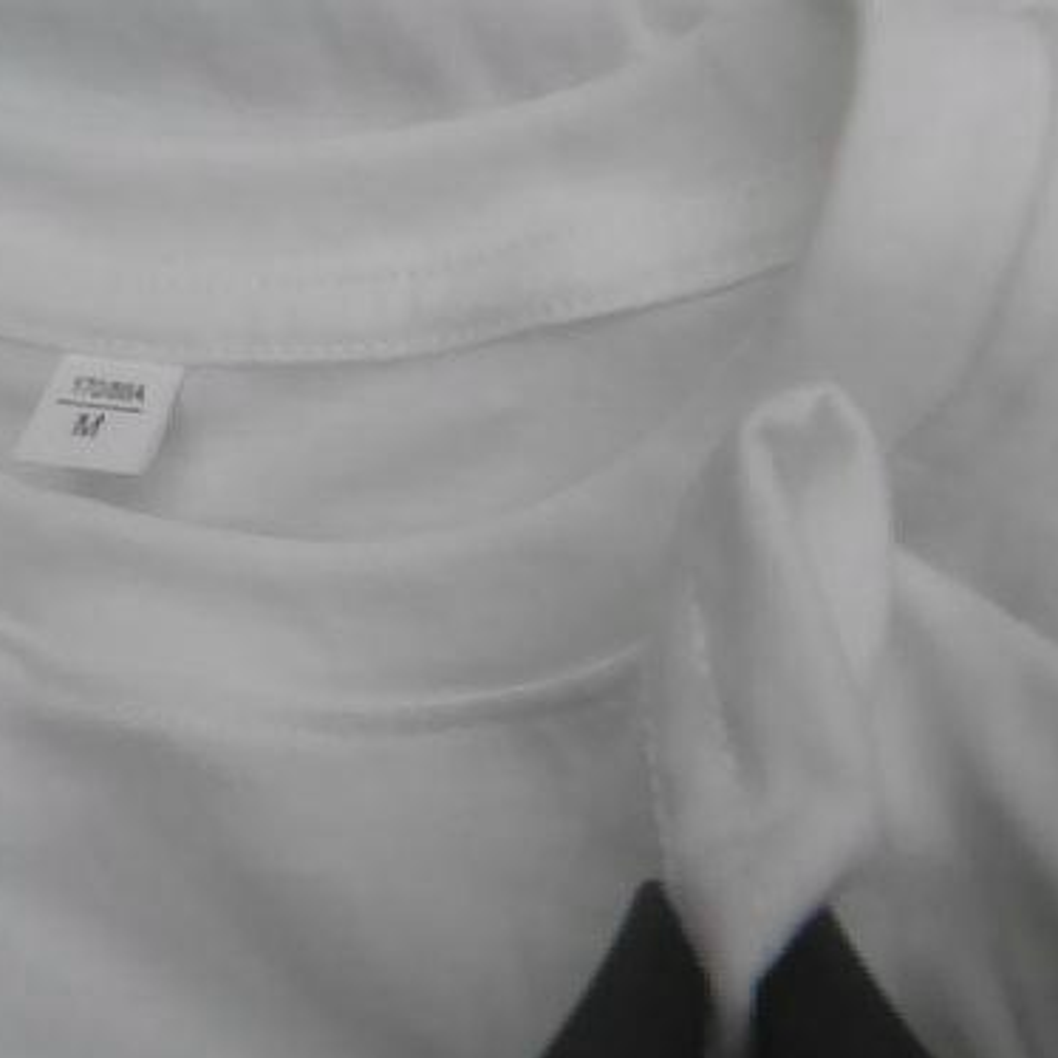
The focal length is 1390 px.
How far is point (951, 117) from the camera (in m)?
0.142
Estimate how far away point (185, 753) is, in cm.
16.3
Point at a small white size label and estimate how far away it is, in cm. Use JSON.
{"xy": [97, 420], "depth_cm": 16.8}
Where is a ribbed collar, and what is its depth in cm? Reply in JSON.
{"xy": [454, 270], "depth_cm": 15.8}
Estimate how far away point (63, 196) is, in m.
0.168
